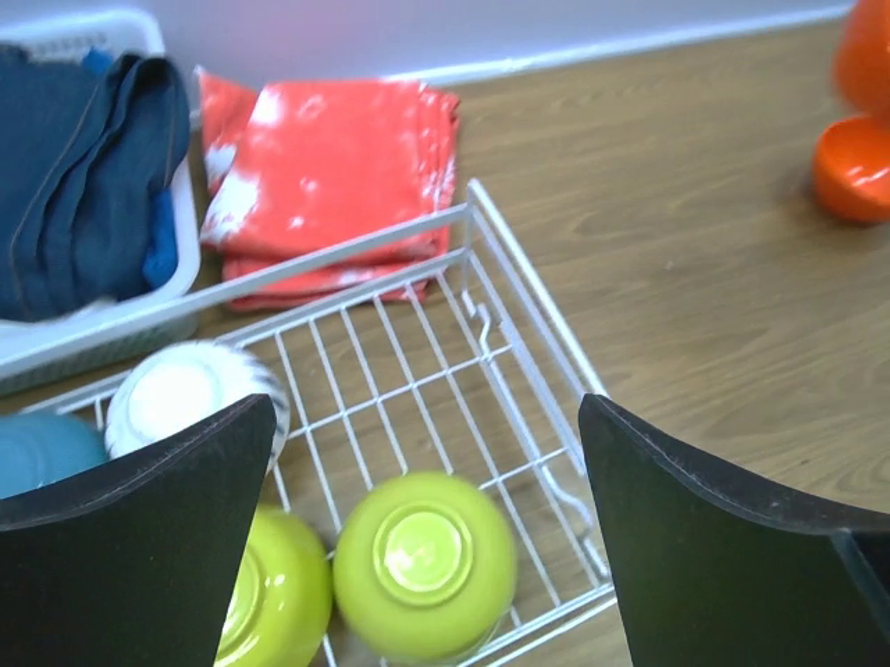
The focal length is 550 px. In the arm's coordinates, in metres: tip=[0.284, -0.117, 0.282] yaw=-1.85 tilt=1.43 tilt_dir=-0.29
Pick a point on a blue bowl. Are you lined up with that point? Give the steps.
Blue bowl: pixel (47, 448)
Going straight down, the gripper lands at: (430, 534)
Error right in the picture ~ -0.228 m
Error up in the picture ~ 0.052 m
Picture right, in the arm's axes = (cos(yaw), sin(yaw)) = (cos(-1.85), sin(-1.85)) = (-0.276, -0.961)
Picture up, in the arm's axes = (-sin(yaw), cos(yaw)) = (0.961, -0.276)
Move = error right * picture right + error up * picture up = -0.228 * (-0.276, -0.961) + 0.052 * (0.961, -0.276) = (0.113, 0.205) m
Target = tip + move = (0.284, -0.117) + (0.113, 0.205) = (0.397, 0.088) m
Distance to move = sqrt(0.113**2 + 0.205**2) = 0.234 m
Lined up (within 0.02 m)? 0.234 >= 0.02, so no
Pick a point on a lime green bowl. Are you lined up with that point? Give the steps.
Lime green bowl: pixel (424, 559)
Going straight down, the gripper lands at: (430, 534)
Error right in the picture ~ -0.003 m
Error up in the picture ~ -0.012 m
Picture right, in the arm's axes = (cos(yaw), sin(yaw)) = (cos(-1.85), sin(-1.85)) = (-0.276, -0.961)
Picture up, in the arm's axes = (-sin(yaw), cos(yaw)) = (0.961, -0.276)
Move = error right * picture right + error up * picture up = -0.003 * (-0.276, -0.961) + (-0.012) * (0.961, -0.276) = (-0.011, 0.006) m
Target = tip + move = (0.284, -0.117) + (-0.011, 0.006) = (0.273, -0.111) m
Distance to move = sqrt((-0.011)**2 + 0.006**2) = 0.013 m
Lined up (within 0.02 m)? 0.013 < 0.02, so yes
